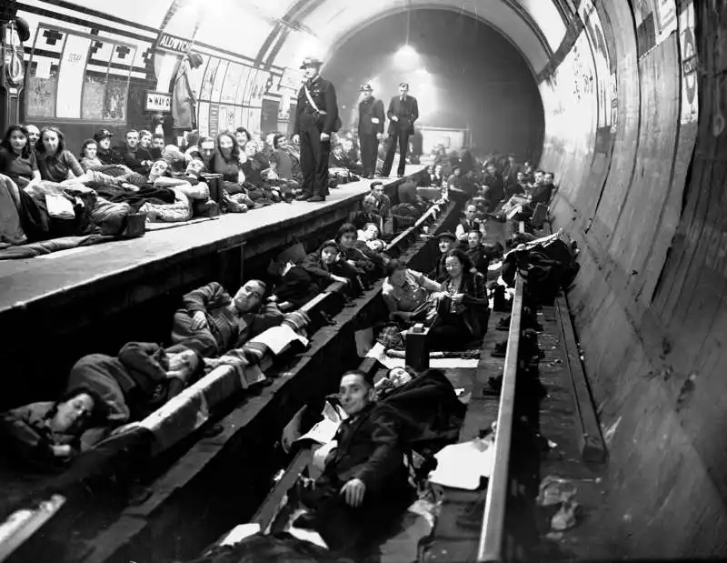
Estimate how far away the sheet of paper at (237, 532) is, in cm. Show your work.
Edge pixels: (218, 544), (259, 523)
Real size ~ 28.3 cm
Size in the image = sqrt((259 - 218)**2 + (544 - 523)**2) = 46 px
Focal length ~ 860 px
Depth = focal length * real size / size in the image = 860 * 28.3 / 46 = 529.1 cm
